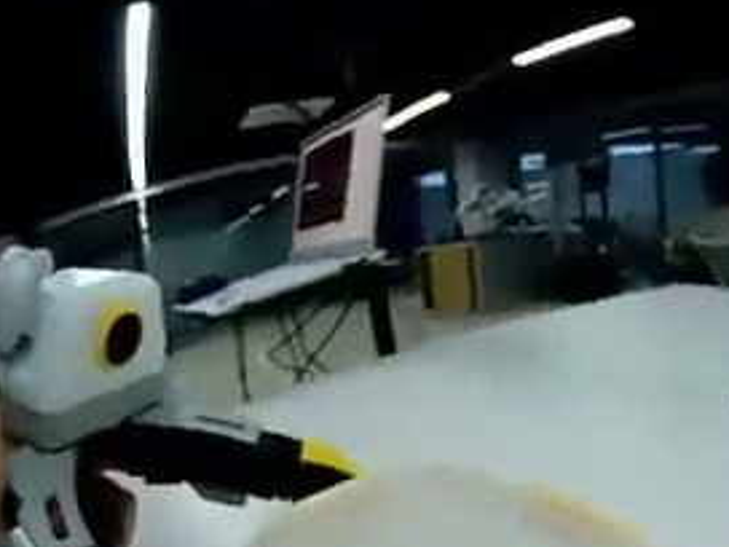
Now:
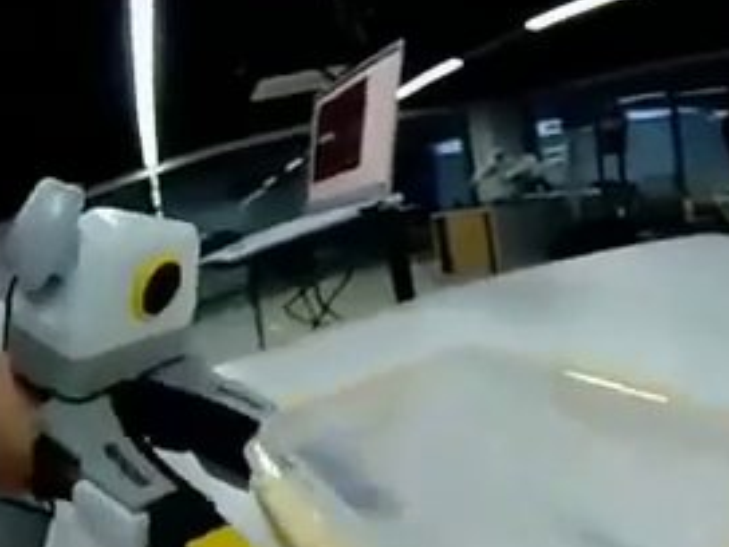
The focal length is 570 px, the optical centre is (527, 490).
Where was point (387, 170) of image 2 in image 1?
[371, 222]
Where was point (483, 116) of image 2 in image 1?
[469, 150]
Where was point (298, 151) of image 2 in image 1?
[285, 179]
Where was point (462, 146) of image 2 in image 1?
[446, 178]
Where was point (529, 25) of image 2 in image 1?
[515, 60]
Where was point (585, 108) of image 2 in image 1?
[570, 143]
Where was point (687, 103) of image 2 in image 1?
[670, 139]
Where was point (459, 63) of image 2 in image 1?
[446, 96]
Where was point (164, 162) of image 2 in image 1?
[152, 185]
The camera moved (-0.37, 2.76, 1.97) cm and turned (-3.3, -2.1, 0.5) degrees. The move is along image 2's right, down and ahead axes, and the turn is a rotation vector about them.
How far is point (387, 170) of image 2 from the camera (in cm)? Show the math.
In image 1: (371, 222)
Lens distortion: too large to triangulate
Depth ≈ 67.5 cm
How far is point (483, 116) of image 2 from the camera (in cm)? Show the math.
In image 1: (469, 150)
Lens distortion: too large to triangulate
Depth ≈ 472.9 cm
